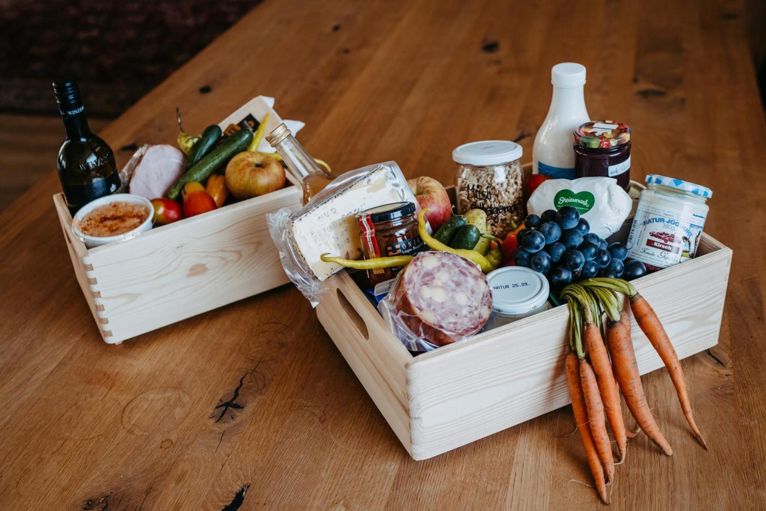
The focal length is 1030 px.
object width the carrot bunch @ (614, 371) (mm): 112
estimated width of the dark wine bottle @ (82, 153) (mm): 65
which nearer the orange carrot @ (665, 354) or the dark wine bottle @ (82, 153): orange carrot
